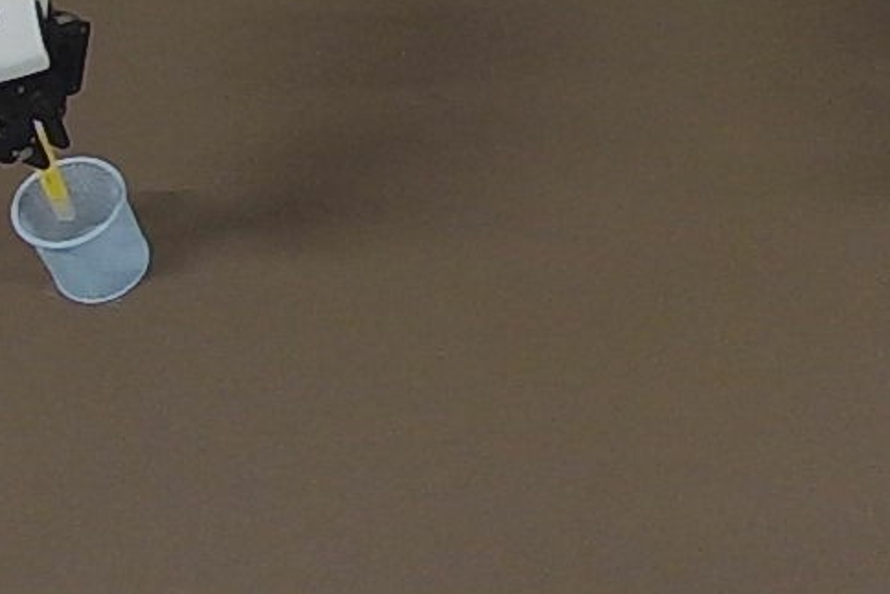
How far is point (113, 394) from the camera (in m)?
0.936
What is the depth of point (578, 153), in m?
1.092
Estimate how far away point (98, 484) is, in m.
0.892
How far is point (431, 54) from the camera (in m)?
1.159
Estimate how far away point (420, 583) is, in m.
0.855
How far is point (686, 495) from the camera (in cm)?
89.7
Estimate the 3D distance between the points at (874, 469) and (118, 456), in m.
0.608
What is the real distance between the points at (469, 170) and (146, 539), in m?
0.419
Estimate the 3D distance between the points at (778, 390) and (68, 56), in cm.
61.5
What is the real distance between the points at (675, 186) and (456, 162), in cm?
21.0
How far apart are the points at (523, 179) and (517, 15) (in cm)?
20.7
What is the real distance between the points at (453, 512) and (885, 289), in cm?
42.5
